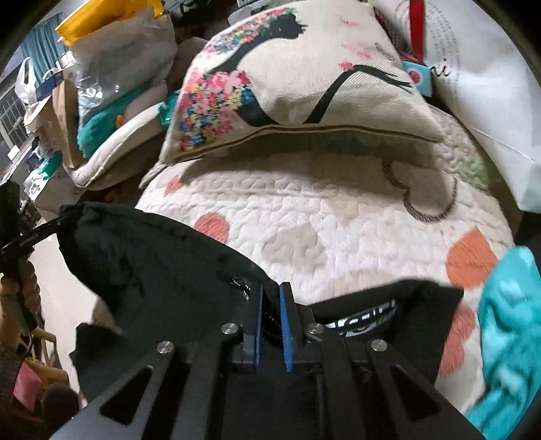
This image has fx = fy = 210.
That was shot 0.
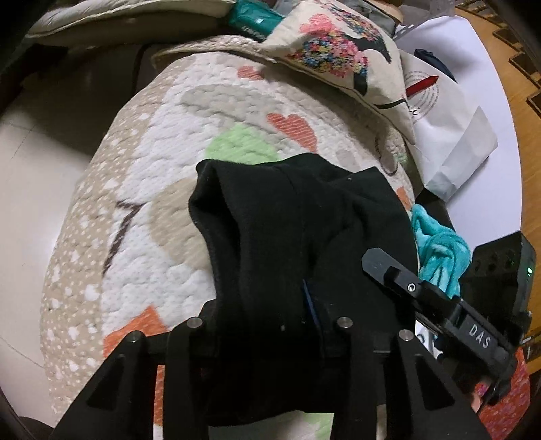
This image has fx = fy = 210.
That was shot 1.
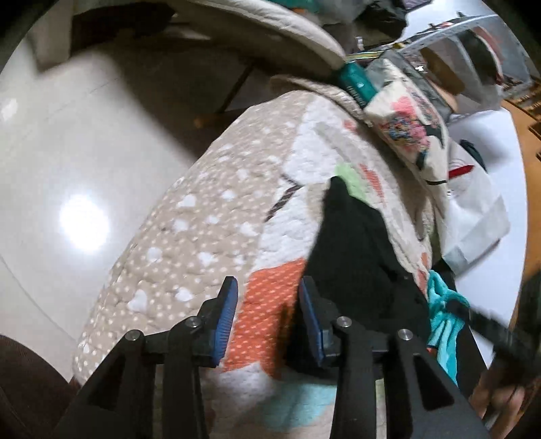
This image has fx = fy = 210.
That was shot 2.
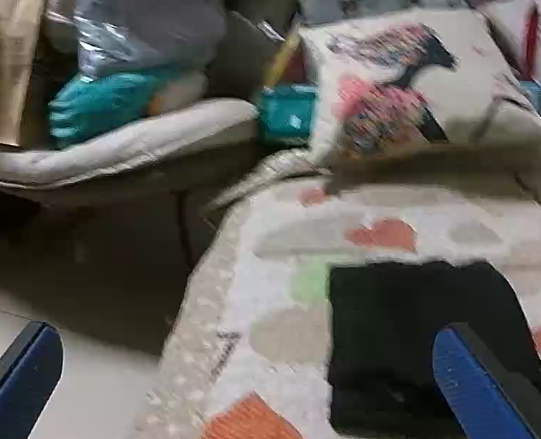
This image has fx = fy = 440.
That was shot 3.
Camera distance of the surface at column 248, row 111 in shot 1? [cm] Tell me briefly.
Approximately 23.8 cm.
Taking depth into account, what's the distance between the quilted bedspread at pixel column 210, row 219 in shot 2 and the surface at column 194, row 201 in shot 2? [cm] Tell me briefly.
Around 2.5 cm, point to point.
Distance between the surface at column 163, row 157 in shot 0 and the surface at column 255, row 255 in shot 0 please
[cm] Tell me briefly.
Straight line: 20.5 cm.
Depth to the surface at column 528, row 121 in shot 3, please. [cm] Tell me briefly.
Approximately 55.2 cm.
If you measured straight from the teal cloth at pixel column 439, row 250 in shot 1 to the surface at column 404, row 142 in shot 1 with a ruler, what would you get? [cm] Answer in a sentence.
The distance is about 36.4 cm.
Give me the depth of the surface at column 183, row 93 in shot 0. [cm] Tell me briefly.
21.4 cm, roughly.
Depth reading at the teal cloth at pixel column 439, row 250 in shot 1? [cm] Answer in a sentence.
The camera is 35.0 cm from the teal cloth at pixel column 439, row 250 in shot 1.
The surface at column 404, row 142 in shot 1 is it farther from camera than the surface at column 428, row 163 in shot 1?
Yes
